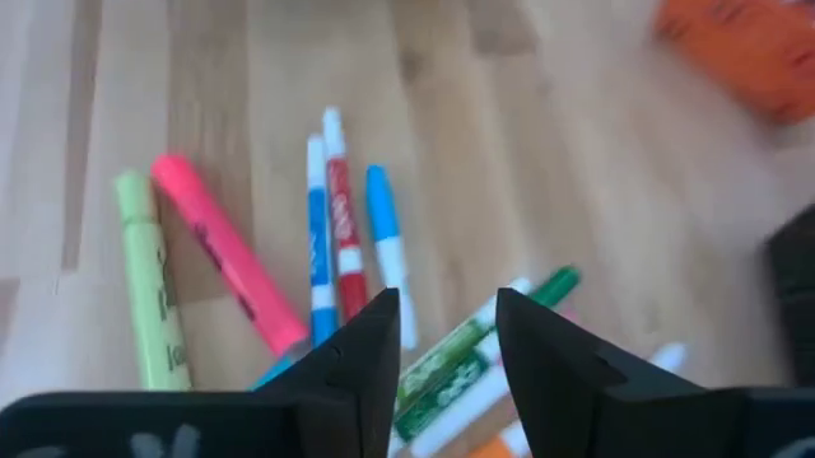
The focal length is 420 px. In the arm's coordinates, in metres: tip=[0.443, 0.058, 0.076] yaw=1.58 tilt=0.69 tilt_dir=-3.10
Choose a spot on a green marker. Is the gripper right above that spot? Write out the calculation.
Green marker: pixel (471, 340)
Where the gripper would land: (437, 333)
Gap right in the picture ≈ 0.014 m
Gap up in the picture ≈ -0.004 m
Picture right, in the arm's axes = (cos(yaw), sin(yaw)) = (cos(1.58), sin(1.58)) = (-0.009, 1.000)
Picture up, in the arm's axes = (-sin(yaw), cos(yaw)) = (-1.000, -0.009)
Move = gap right × picture right + gap up × picture up = 0.014 × (-0.009, 1.000) + (-0.004) × (-1.000, -0.009) = (0.004, 0.014) m
Target = tip + move = (0.443, 0.058) + (0.004, 0.014) = (0.447, 0.072) m
Length of the move = √(0.004² + 0.014²) = 0.015 m
Lined up (within 0.02 m)? 0.015 < 0.02, so yes
